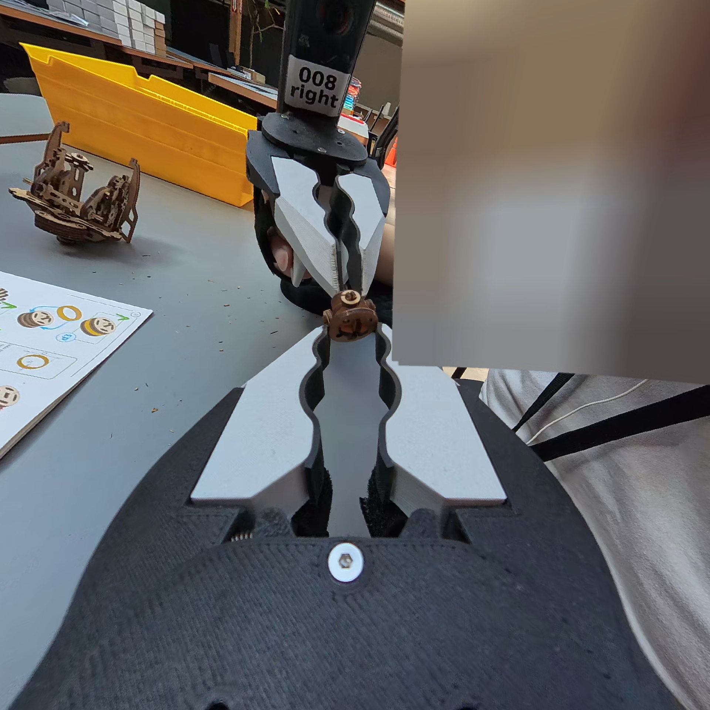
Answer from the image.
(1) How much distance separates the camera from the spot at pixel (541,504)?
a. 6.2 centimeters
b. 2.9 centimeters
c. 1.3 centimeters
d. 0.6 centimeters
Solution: a
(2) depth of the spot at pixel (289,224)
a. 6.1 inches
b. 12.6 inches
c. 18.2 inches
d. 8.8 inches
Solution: a
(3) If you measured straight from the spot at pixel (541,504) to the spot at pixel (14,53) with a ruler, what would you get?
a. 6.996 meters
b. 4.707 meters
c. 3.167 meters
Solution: c
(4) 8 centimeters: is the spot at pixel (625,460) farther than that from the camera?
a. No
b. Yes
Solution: b
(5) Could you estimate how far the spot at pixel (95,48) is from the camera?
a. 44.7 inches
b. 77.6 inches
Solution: b
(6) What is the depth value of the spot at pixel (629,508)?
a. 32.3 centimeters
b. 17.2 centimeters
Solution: b
